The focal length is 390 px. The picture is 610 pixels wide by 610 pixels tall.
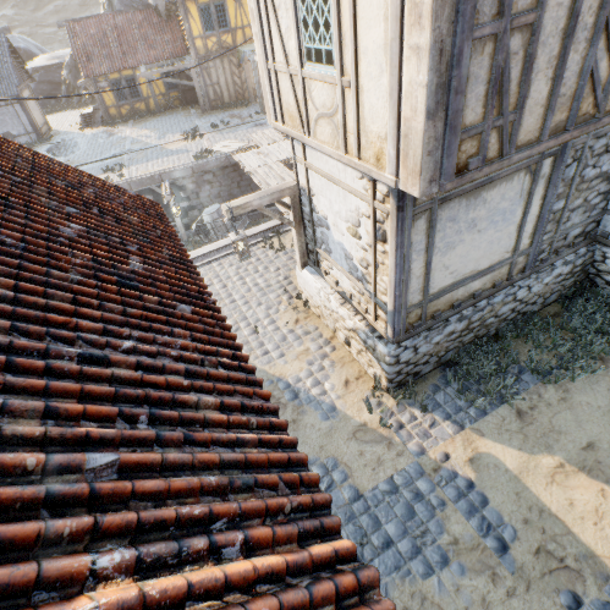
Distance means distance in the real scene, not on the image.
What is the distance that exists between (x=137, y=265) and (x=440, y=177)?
3636mm

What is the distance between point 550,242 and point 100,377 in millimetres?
7786

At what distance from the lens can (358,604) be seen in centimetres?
253

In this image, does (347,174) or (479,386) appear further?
(479,386)

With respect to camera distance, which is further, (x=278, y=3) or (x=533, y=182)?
(x=533, y=182)

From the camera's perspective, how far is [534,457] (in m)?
6.22

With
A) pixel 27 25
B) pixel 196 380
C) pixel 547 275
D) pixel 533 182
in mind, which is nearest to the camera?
pixel 196 380

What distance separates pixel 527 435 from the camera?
255 inches

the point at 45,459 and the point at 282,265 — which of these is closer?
the point at 45,459

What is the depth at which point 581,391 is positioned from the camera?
6937 millimetres

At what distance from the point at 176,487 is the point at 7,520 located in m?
0.86

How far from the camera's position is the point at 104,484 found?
2.11 m

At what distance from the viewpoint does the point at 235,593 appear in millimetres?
2120

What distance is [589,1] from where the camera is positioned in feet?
12.9

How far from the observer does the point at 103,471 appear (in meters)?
2.22

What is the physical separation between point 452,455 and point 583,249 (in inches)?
196

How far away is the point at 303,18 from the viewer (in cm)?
477

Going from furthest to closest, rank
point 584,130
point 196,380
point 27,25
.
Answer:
point 27,25
point 584,130
point 196,380

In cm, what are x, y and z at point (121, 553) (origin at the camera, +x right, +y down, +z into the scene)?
(-89, 118, 189)

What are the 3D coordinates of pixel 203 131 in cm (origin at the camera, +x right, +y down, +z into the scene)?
(-562, -956, 2058)

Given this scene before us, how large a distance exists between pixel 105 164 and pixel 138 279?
17986 mm

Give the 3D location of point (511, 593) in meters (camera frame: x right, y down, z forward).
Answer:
(2.44, 3.43, 5.09)

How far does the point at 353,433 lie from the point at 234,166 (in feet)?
47.7
